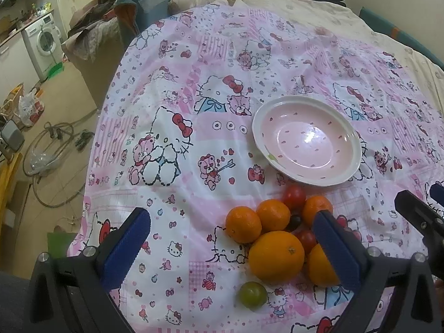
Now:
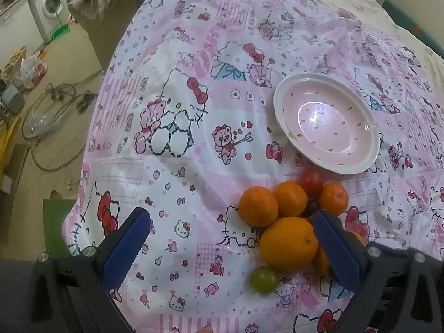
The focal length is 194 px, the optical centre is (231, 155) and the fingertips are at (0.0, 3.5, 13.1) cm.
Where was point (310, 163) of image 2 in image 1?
[291, 181]
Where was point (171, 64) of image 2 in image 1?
[158, 102]
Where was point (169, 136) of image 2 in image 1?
[159, 168]
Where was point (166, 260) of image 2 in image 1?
[162, 277]
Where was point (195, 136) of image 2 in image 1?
[181, 166]
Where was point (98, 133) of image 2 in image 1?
[96, 169]
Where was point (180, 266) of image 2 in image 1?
[175, 283]
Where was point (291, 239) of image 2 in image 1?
[276, 251]
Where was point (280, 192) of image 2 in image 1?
[262, 210]
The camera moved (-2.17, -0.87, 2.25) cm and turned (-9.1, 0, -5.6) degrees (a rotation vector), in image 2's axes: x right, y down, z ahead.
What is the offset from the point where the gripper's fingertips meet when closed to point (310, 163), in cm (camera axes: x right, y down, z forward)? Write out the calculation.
In image 1: (291, 181)
Lens distortion: too large to triangulate
Depth by eye: about 25.3 cm
Right of the camera: about 11.0 cm
Down from the camera: about 1.2 cm
From the fingertips = (right, down, depth) - fingertips = (11.0, 1.2, 25.3) - (0.0, 3.5, 13.1) = (11.0, -2.3, 12.2) cm
Is that point where the fingertips would close? no
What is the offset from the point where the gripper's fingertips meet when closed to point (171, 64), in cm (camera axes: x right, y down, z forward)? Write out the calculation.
In image 1: (158, 102)
Lens distortion: large, but it mostly cancels out here
With the camera's turn undone = (158, 102) rotated by (9.1, 0, 5.6) degrees = (161, 60)
Parallax in x = 161 - 171 = -10 px
Pixels from centre = 161 - 231 = -70 px
Depth = (focal length * move right - pixels from centre * move ahead) / parallax = (194 * (-2.17) - (-70) * 2.25) / (-10) = (-420.98 - (-157.5)) / (-10) = -263.48 / (-10) = 26.3 cm
Right of the camera: about -9.1 cm
Down from the camera: about -13.9 cm
From the fingertips = (right, down, depth) - fingertips = (-9.1, -13.9, 26.3) - (0.0, 3.5, 13.1) = (-9.1, -17.4, 13.2) cm
Is that point where the fingertips would close? no
